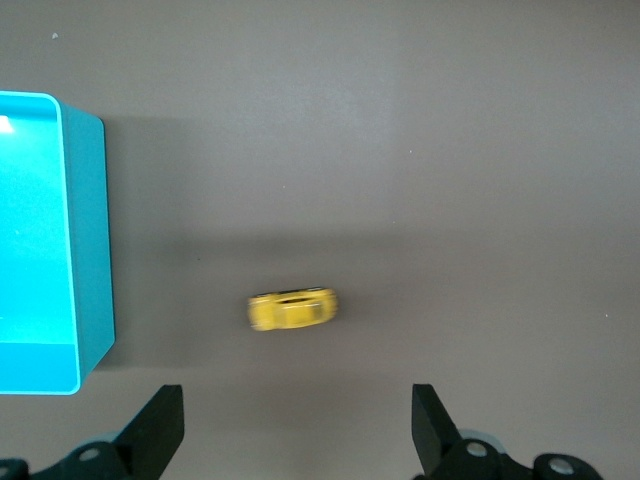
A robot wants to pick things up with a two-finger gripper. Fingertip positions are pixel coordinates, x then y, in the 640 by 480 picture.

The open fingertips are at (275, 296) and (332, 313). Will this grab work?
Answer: No

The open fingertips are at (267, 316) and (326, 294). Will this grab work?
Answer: No

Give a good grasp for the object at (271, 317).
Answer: [[289, 279], [295, 331]]

